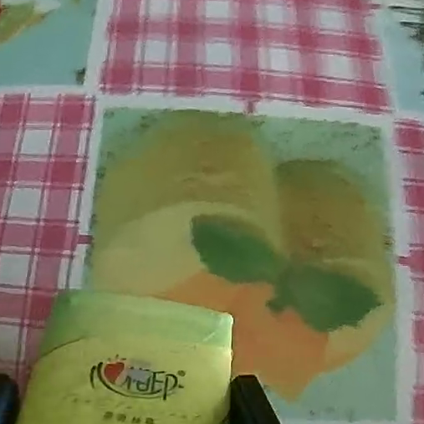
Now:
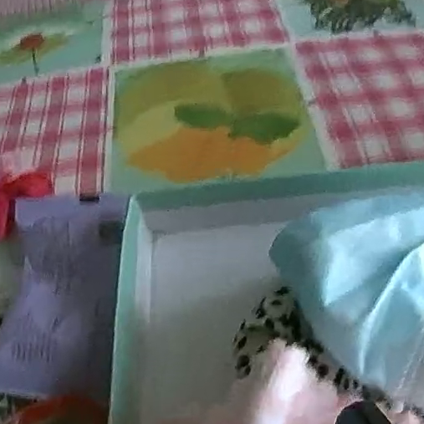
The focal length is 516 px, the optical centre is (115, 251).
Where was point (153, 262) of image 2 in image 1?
out of view
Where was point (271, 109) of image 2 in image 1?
[342, 258]
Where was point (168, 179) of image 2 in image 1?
hidden
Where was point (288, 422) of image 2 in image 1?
out of view
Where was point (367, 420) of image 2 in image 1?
on the gripper
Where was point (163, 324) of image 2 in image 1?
out of view
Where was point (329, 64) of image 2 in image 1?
out of view
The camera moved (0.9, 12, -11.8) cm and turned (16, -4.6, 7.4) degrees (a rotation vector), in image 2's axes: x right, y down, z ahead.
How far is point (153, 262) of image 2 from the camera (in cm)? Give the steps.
In image 1: out of view, so can't triangulate
Estimated depth ~ 23.6 cm
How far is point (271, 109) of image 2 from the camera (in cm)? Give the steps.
In image 1: (342, 258)
Lens distortion: too large to triangulate
Estimated depth ~ 27.7 cm
